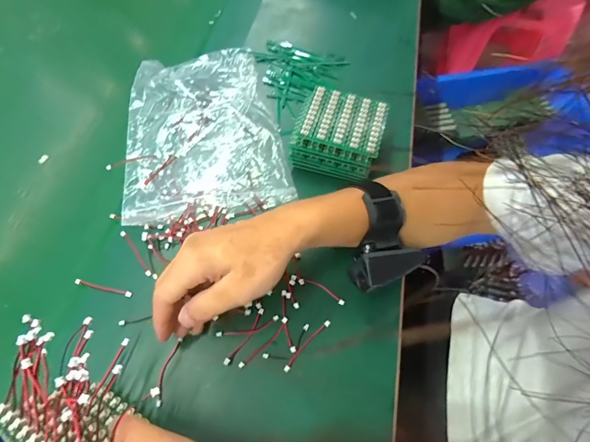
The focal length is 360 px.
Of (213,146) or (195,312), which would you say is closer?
(195,312)

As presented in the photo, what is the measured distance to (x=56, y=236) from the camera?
26.36 inches

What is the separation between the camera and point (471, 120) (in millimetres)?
871

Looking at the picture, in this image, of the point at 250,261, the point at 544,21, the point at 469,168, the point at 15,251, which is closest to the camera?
the point at 250,261

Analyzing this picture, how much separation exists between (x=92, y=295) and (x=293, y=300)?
1.803 feet

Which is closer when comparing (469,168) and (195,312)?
(195,312)

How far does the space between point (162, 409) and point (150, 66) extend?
404mm

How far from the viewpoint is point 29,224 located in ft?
2.117

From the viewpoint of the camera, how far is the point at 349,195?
0.312 m

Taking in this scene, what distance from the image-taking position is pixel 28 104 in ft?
1.939

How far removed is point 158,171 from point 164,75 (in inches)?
5.71

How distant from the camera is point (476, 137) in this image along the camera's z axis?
0.861 m

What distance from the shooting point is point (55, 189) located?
64.6 cm

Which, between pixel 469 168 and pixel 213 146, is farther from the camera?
pixel 213 146

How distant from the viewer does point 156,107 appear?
446 millimetres

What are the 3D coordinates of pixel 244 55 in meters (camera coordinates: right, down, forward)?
(-0.068, -0.224, 0.488)

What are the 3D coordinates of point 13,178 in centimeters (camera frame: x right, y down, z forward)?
(-46.3, -7.1, 61.4)

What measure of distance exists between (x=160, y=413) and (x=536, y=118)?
98.3 cm

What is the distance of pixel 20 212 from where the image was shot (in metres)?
0.634

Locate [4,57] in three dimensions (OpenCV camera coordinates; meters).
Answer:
(-0.432, -0.245, 0.558)

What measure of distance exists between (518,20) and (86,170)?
1.347 metres

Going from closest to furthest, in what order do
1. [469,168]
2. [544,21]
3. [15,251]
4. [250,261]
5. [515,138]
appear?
[250,261], [469,168], [15,251], [515,138], [544,21]

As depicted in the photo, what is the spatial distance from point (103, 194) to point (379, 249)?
0.574 metres
